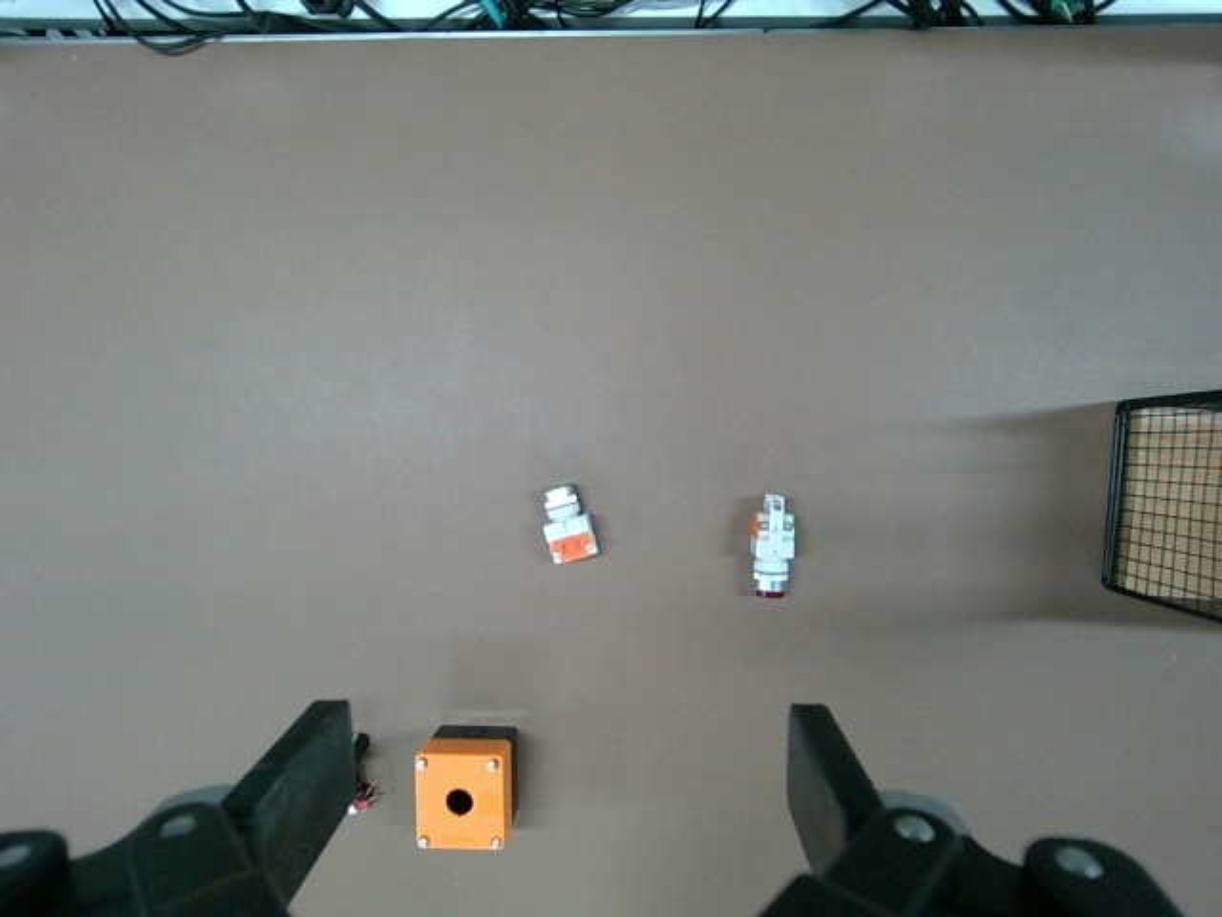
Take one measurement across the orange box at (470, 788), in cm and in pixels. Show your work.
Real span: about 7.9 cm
Endpoints: (415, 788), (514, 788)
Apparent span = 514 - 415 = 99 px
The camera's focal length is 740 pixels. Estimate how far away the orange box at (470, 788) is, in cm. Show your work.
Distance = focal length * real span / apparent span = 740 * 7.9 / 99 = 59.1 cm
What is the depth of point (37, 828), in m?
0.671
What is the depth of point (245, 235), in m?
0.645
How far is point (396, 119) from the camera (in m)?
0.636
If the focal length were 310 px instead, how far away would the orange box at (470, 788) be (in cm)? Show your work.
Distance = focal length * real span / apparent span = 310 * 7.9 / 99 = 24.7 cm
